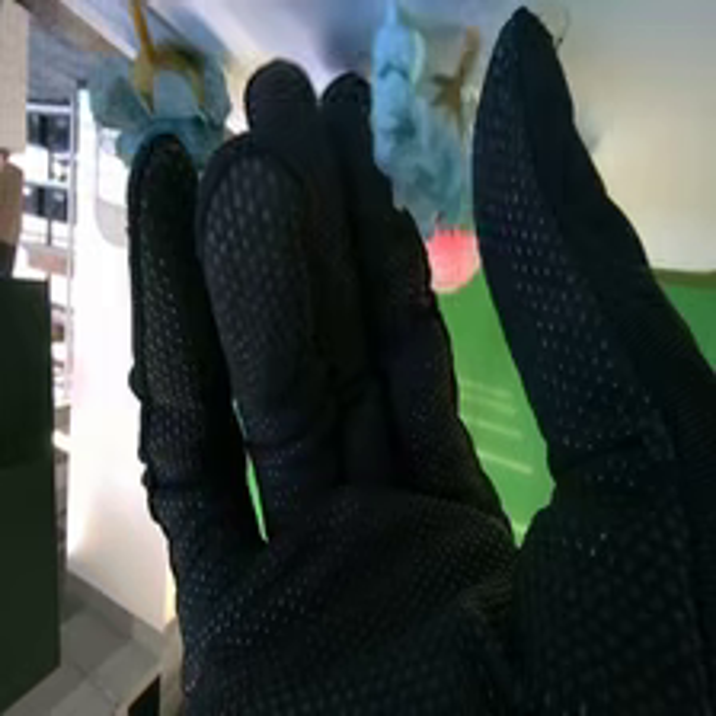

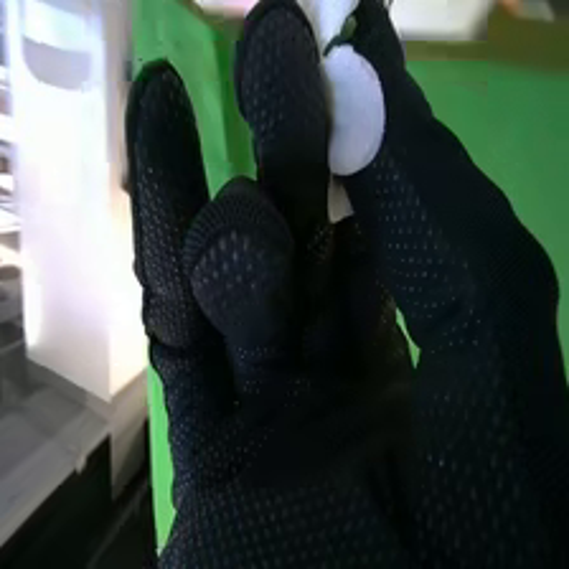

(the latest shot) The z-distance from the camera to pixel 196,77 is 785 mm.
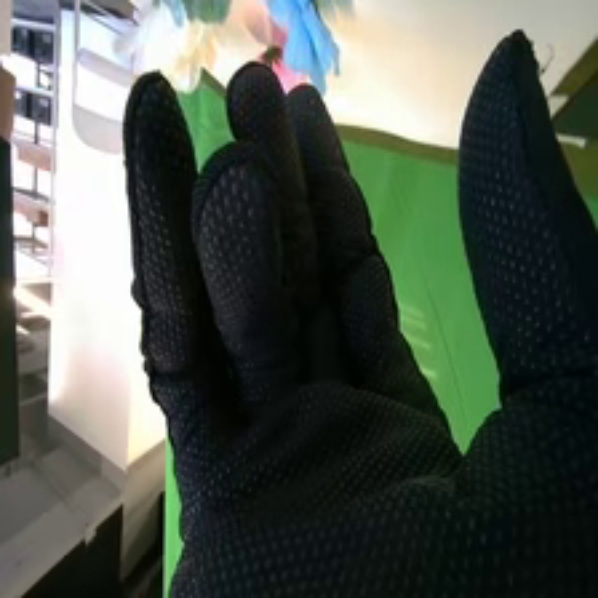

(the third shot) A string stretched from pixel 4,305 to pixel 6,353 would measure 55 mm.
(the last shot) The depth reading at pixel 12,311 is 571 mm.
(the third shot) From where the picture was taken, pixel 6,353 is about 569 mm away.
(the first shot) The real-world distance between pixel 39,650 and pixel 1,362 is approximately 256 mm.
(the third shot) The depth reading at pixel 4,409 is 577 mm.
